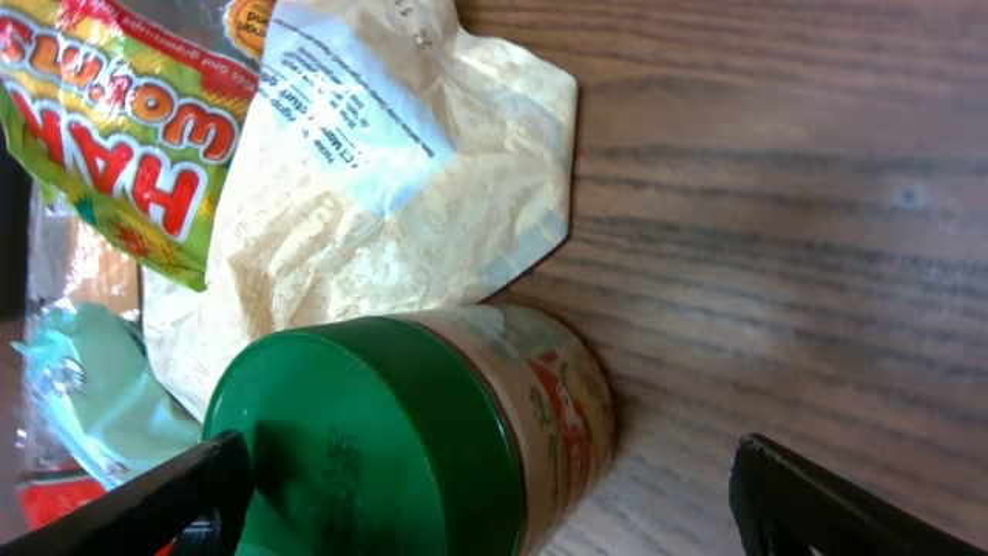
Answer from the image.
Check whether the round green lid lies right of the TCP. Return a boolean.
false

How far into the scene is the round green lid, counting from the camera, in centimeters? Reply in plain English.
It's 8.6 centimeters away.

